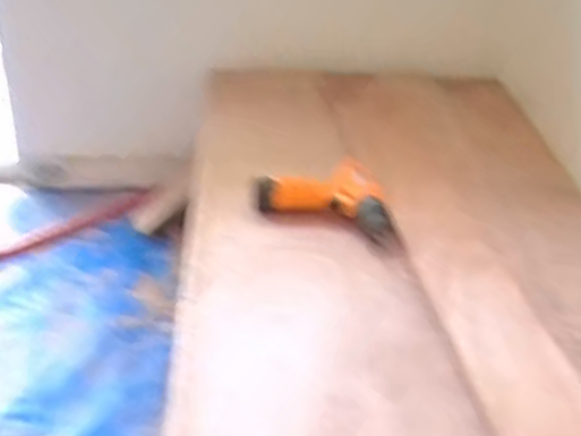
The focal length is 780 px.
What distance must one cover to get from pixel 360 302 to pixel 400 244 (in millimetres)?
167

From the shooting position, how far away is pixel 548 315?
107.2 cm

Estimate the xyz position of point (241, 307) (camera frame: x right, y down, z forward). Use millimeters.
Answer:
(-65, 120, 1055)

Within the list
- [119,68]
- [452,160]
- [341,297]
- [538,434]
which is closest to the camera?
[538,434]

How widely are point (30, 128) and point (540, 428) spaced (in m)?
1.419

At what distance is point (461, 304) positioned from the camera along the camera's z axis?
3.333 ft

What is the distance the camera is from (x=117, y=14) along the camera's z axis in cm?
164.2

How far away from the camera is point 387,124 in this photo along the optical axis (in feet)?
4.710

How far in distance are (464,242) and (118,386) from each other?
2.146ft

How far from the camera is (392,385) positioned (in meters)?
0.928

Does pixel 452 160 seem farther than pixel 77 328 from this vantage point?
No

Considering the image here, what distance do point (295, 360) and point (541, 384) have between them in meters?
0.295

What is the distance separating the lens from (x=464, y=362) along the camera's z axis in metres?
0.939

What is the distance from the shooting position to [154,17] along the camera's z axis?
1582 mm

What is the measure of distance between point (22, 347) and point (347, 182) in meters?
0.684

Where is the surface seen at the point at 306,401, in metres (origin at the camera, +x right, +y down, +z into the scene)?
(0.019, 0.213, 0.914)

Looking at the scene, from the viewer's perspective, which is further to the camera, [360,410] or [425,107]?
[425,107]

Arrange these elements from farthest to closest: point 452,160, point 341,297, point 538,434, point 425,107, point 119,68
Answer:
point 119,68 → point 425,107 → point 452,160 → point 341,297 → point 538,434

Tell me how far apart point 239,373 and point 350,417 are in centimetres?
14.6

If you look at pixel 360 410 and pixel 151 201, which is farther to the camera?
pixel 151 201

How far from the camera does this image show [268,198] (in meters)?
1.236

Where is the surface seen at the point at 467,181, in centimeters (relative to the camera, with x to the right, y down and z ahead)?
(30.0, -6.2, 131.4)

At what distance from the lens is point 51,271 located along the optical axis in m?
1.644
